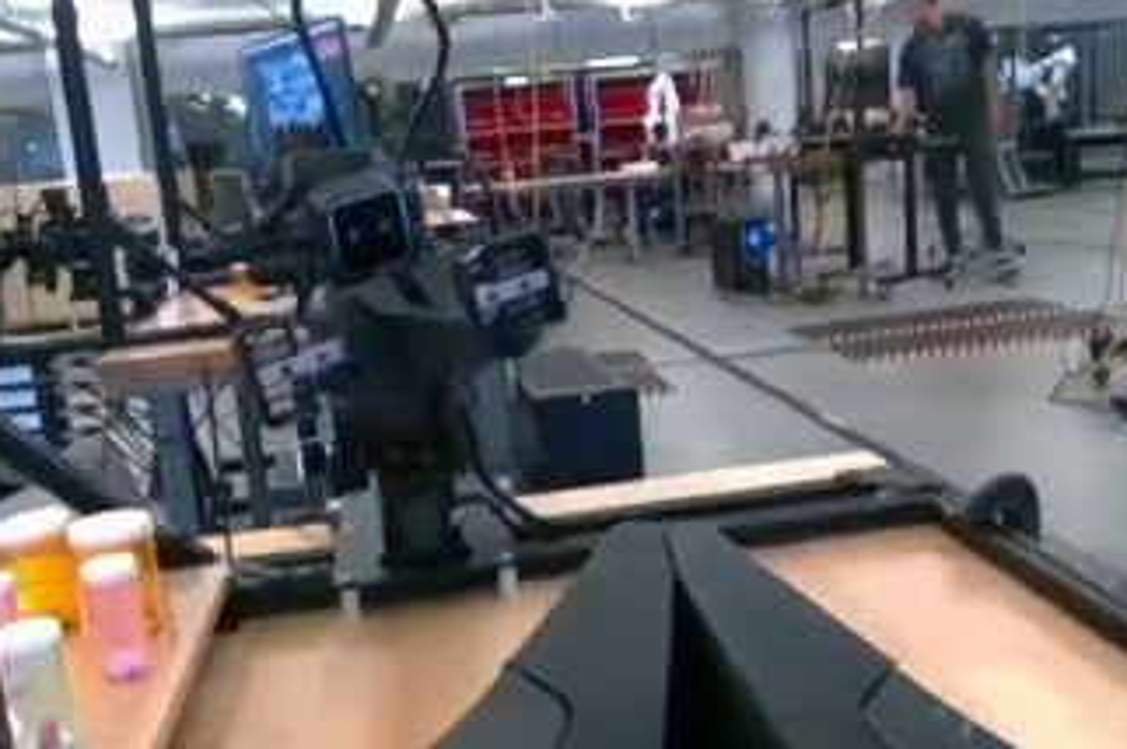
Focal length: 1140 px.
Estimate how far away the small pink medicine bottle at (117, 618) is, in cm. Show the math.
Real span ≈ 6.9 cm
Edge pixels: (108, 554), (126, 682)
Apparent span = √((126 - 108)² + (682 - 554)²) = 129 px
Depth = focal length · real span / apparent span = 1140 · 6.9 / 129 = 61.0 cm
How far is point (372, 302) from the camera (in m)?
0.60
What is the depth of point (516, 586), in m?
0.79
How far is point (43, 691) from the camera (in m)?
0.50
